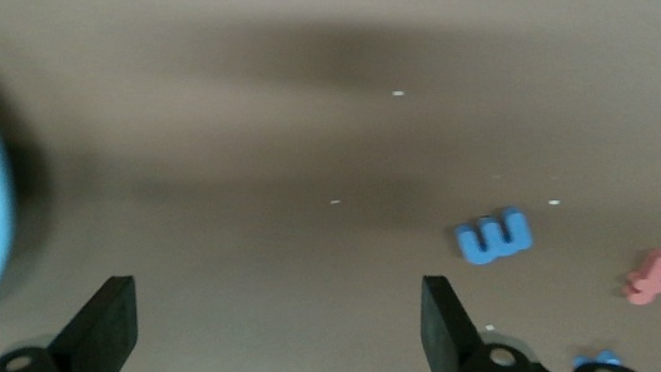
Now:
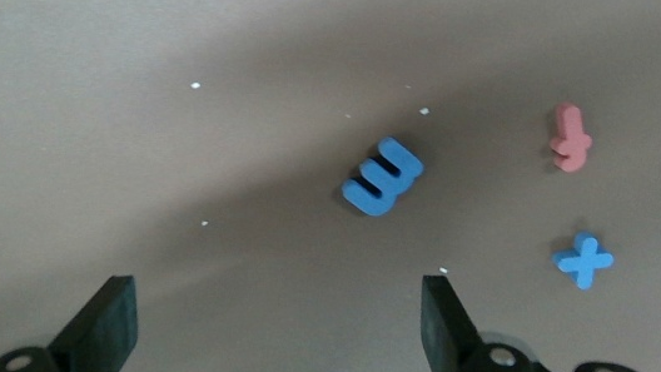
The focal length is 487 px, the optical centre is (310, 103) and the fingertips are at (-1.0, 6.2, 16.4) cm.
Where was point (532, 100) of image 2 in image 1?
[636, 236]
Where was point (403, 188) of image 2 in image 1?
[506, 253]
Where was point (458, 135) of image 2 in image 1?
[568, 234]
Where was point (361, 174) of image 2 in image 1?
[480, 226]
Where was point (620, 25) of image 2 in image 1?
out of view
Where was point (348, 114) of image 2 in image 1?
[496, 175]
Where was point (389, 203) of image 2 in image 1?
[488, 259]
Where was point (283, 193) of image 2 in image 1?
[412, 209]
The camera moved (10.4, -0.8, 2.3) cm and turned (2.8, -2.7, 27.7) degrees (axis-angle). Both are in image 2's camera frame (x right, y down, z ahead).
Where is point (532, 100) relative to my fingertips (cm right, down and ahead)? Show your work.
In image 1: (636, 236)
Lens distortion: small
With the camera's turn undone = (636, 236) rotated by (-2.8, 2.7, -27.7) degrees = (704, 86)
Disparity in x = 704 - 532 = 172 px
Pixels from centre = 704 - 310 = 394 px
Depth = (focal length * move right - pixels from centre * move ahead) / disparity = (487 * 10.4 - 394 * 2.3) / 172 = (5064.8 - 906.2) / 172 = 4158.6 / 172 = 24.2 cm
Right of the camera = (x - centre x) * depth / focal length = (532 - 310) * 24.2 / 487 = 11.0 cm
Down from the camera = (y - centre y) * depth / focal length = (100 - 103) * 24.2 / 487 = -0.1 cm
Offset = (right, down, depth) - fingertips = (11.0, -0.1, 24.2) - (-1.0, 6.2, 16.4) = (12.0, -6.3, 7.8) cm
Between the fingers? no
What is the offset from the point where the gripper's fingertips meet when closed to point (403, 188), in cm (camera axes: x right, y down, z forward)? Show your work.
In image 1: (506, 253)
Lens distortion: small
With the camera's turn undone = (506, 253) rotated by (-2.8, 2.7, -27.7) degrees = (590, 164)
Disparity in x = 590 - 403 = 187 px
Pixels from centre = 590 - 310 = 280 px
Depth = (focal length * move right - pixels from centre * move ahead) / disparity = (487 * 10.4 - 280 * 2.3) / 187 = (5064.8 - 644) / 187 = 4420.8 / 187 = 23.6 cm
Right of the camera = (x - centre x) * depth / focal length = (403 - 310) * 23.6 / 487 = 4.5 cm
Down from the camera = (y - centre y) * depth / focal length = (188 - 103) * 23.6 / 487 = 4.1 cm
Offset = (right, down, depth) - fingertips = (4.5, 4.1, 23.6) - (-1.0, 6.2, 16.4) = (5.5, -2.1, 7.2) cm
Between the fingers? no
